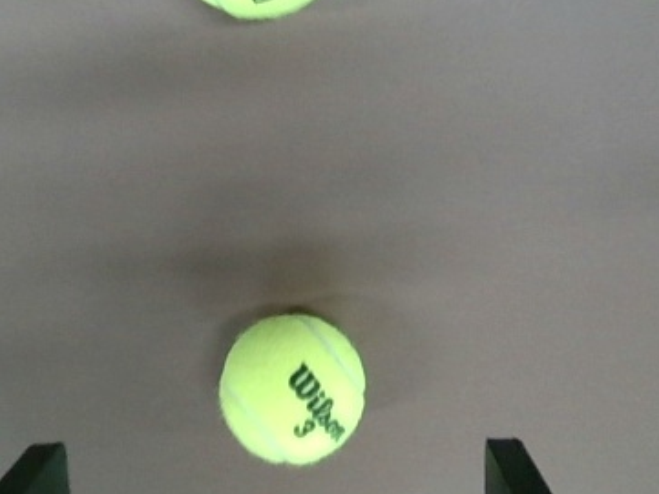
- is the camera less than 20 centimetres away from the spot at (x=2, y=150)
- No.
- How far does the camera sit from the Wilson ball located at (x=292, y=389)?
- About 30.5 centimetres.
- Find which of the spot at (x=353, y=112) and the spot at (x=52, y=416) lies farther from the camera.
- The spot at (x=52, y=416).
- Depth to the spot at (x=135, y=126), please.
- About 31.9 centimetres.
